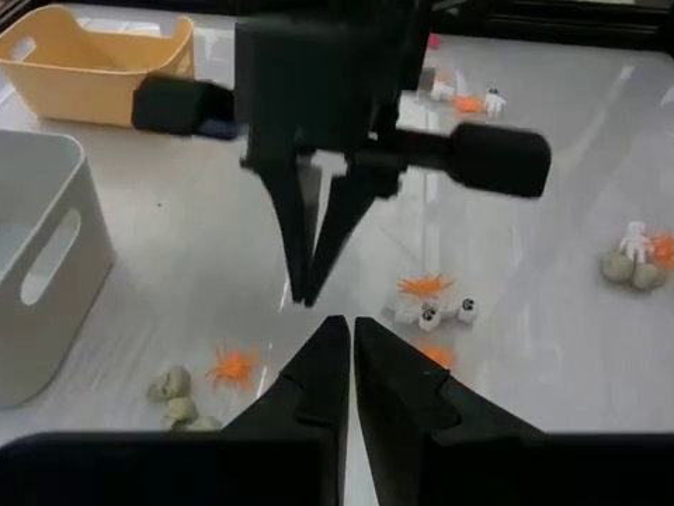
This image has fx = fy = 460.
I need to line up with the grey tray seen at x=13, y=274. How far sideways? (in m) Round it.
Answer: left 0.14
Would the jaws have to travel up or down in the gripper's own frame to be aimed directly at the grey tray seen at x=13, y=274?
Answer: down
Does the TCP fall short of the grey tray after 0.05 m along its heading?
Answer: Yep
